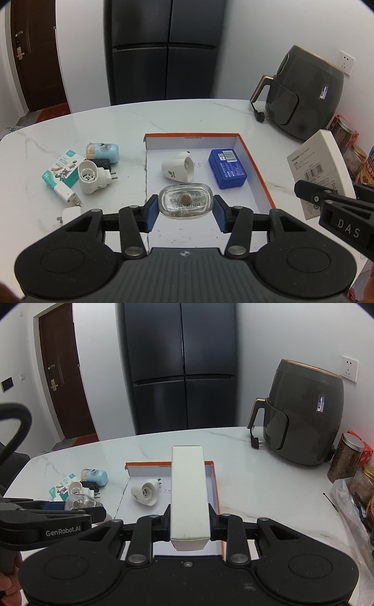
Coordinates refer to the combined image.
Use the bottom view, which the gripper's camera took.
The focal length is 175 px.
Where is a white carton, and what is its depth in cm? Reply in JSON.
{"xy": [188, 489], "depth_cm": 10.8}
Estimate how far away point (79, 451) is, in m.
0.607
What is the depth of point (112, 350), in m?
0.970
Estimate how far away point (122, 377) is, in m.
1.119
